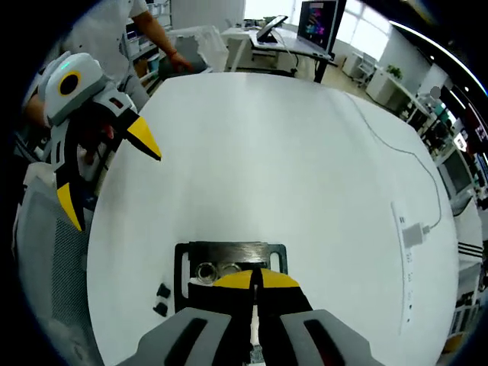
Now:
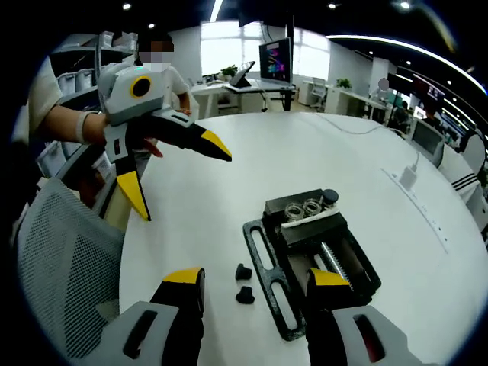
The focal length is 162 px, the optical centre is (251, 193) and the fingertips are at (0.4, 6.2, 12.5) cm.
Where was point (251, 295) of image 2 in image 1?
[165, 312]
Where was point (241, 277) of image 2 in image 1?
[161, 294]
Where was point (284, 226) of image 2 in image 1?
[191, 280]
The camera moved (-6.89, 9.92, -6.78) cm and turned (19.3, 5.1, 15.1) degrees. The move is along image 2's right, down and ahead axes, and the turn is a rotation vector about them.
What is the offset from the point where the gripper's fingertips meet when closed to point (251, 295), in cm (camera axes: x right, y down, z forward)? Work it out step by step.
Match in image 1: (165, 312)
Lens distortion: too large to triangulate
Depth by eye: about 13.7 cm
Right of the camera: about -0.1 cm
Down from the camera: about 10.0 cm
Offset = (right, down, depth) - fingertips = (-0.1, 10.0, 13.7) - (0.4, 6.2, 12.5) = (-0.5, 3.8, 1.2) cm
Is that point where the fingertips would close? no
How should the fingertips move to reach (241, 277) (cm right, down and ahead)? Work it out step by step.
Match in image 1: (161, 294)
Lens distortion: too large to triangulate
Depth by eye: about 15.1 cm
Right of the camera: about -1.1 cm
Down from the camera: about 8.7 cm
Offset = (right, down, depth) - fingertips = (-1.1, 8.7, 15.1) - (0.4, 6.2, 12.5) = (-1.5, 2.5, 2.6) cm
Is that point where the fingertips would close? no
